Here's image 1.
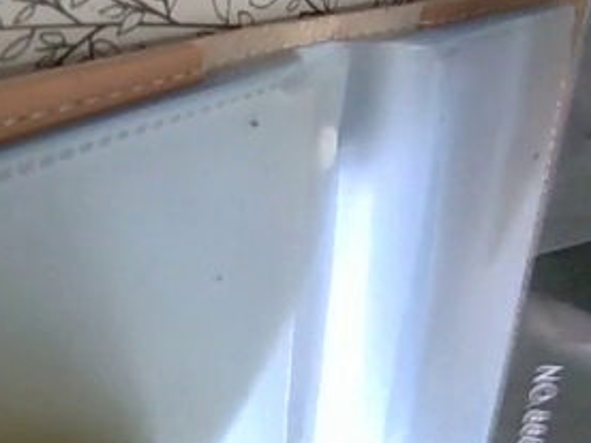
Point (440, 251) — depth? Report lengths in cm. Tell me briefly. It's about 13.2cm away.
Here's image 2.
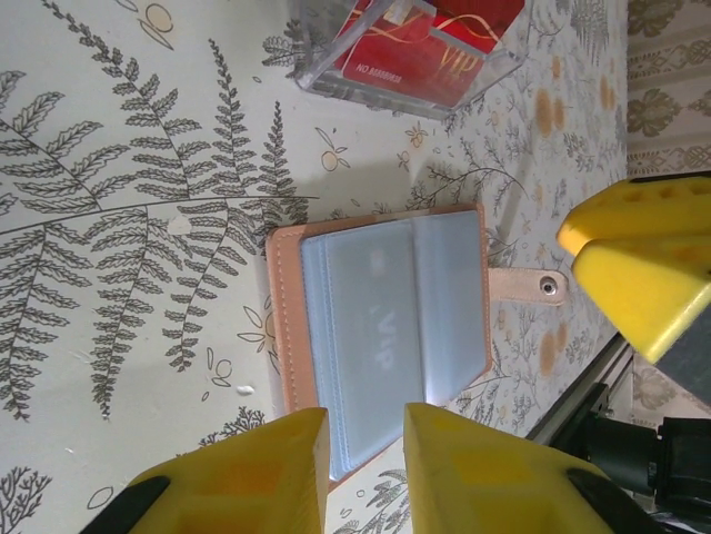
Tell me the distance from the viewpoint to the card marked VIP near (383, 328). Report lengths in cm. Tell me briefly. Its depth is about 18.4cm.
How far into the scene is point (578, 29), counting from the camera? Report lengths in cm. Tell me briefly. 42.3cm or so.
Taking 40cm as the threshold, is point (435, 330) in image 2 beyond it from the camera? No.
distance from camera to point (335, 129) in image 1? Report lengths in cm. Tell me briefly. Maybe 10.6cm.
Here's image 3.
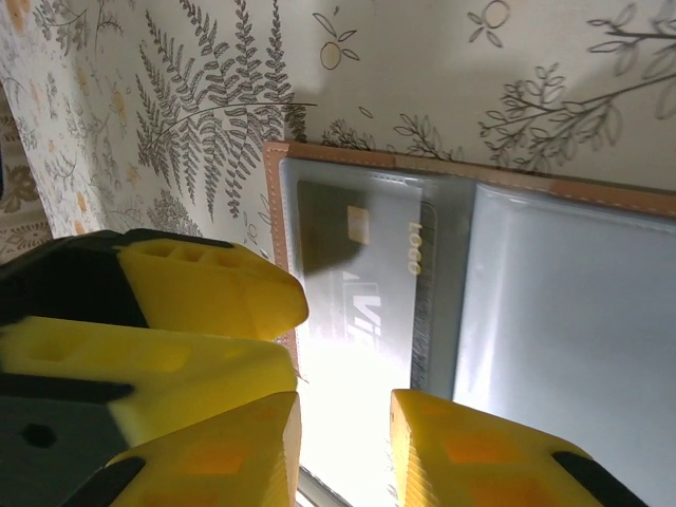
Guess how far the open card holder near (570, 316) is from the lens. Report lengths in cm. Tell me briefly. That's 9.1cm.
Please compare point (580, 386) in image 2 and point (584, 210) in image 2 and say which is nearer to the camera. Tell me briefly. That's point (584, 210) in image 2.
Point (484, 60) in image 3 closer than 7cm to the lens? No.
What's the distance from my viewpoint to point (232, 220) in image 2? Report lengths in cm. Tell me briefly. Point (232, 220) in image 2 sits about 14.0cm away.
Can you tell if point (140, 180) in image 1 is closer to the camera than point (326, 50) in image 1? Yes.
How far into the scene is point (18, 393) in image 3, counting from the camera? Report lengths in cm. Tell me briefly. It's 7.5cm away.
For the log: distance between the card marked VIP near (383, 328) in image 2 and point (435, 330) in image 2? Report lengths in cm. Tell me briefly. Just about 4.2cm.
